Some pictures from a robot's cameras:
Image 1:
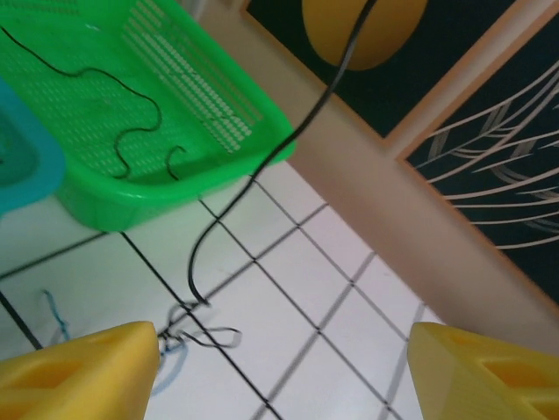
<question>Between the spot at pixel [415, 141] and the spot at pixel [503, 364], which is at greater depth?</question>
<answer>The spot at pixel [415, 141], by depth.</answer>
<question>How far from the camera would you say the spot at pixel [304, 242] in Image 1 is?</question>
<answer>44.4 centimetres or so.</answer>
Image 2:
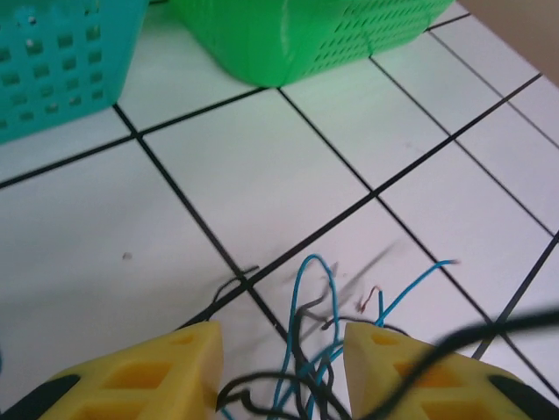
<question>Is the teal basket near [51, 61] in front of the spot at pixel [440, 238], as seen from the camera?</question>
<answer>Yes.</answer>
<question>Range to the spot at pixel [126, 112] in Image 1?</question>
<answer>40.6 centimetres.</answer>
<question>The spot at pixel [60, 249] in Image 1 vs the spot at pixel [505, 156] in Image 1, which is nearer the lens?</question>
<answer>The spot at pixel [60, 249] in Image 1 is closer to the camera.</answer>
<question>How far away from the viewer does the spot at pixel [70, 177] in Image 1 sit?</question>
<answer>20.8 centimetres, roughly.</answer>
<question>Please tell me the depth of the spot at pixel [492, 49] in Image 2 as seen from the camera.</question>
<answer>35.6 centimetres from the camera.</answer>
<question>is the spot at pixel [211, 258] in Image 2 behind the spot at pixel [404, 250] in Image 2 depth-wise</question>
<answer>No.</answer>
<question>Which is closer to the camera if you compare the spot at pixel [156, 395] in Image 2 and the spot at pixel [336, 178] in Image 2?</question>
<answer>the spot at pixel [156, 395] in Image 2</answer>
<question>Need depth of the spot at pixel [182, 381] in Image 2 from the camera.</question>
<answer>It's roughly 6.3 centimetres from the lens.</answer>
